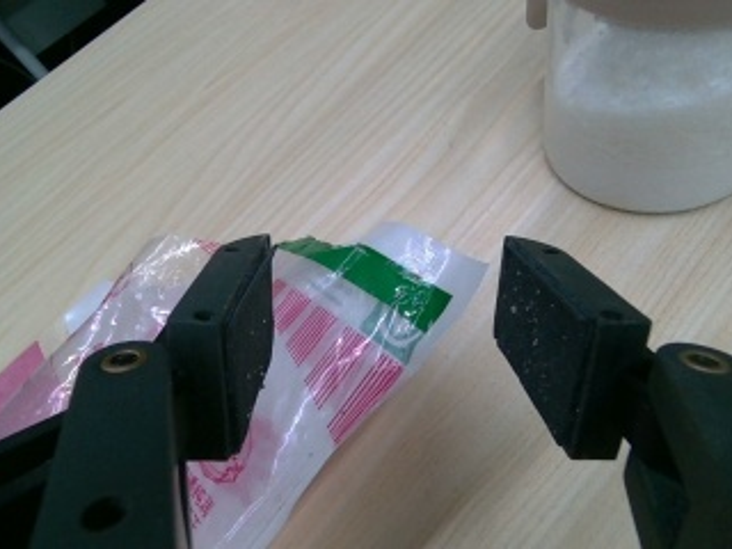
Which has more distance from the camera: the spot at pixel 618,403 or the bag at 328,344?
The bag at 328,344
What depth does the camera see the spot at pixel 685,410 at in centimetres?
6.2cm
Would you say the spot at pixel 723,259 or the spot at pixel 678,74 is farther from the camera?
The spot at pixel 723,259
Which is closest to the camera between the spot at pixel 476,257 and the spot at pixel 625,321?
The spot at pixel 625,321
How far from the camera would you say the spot at pixel 367,296 is in centimetres?
13.9cm
